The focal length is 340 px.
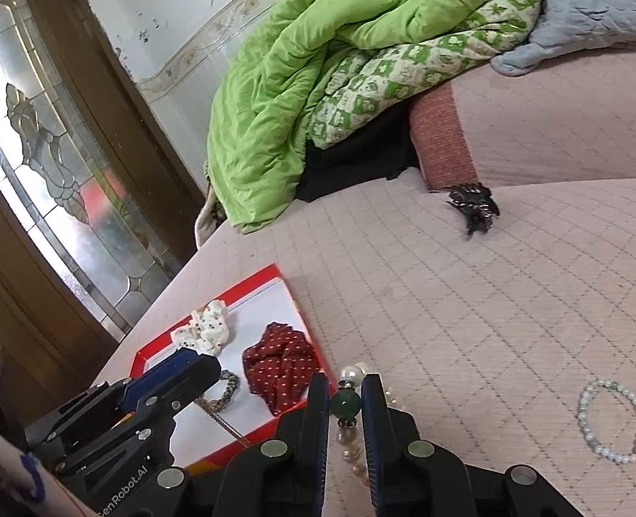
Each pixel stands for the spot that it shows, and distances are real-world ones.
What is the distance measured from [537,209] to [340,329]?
287 millimetres

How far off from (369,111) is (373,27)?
16.0cm

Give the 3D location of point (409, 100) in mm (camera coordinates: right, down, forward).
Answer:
(151, -276, 516)

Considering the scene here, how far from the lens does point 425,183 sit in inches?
22.14

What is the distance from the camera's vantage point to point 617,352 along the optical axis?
0.169m

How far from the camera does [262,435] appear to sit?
0.776ft

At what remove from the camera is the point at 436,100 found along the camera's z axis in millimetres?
474

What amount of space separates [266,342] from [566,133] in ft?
1.596

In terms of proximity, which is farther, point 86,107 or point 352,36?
point 86,107

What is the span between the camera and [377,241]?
455 mm

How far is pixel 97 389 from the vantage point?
0.168 metres

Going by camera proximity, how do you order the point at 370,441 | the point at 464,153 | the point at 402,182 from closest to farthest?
the point at 370,441, the point at 464,153, the point at 402,182

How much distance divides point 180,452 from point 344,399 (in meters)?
0.269

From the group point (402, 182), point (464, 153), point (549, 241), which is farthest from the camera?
point (402, 182)

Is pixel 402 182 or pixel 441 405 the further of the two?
pixel 402 182

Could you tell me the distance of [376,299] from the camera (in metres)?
0.356

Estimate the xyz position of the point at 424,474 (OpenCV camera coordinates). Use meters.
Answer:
(0.025, 0.050, 0.064)

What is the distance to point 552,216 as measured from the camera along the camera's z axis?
0.327 meters

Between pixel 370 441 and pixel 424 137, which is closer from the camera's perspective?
pixel 370 441

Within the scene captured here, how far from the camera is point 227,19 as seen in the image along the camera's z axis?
784 millimetres

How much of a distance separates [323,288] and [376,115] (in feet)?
1.095

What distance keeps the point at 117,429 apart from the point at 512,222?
0.422m

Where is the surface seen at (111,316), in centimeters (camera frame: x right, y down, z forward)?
(-65.2, 16.3, 90.0)
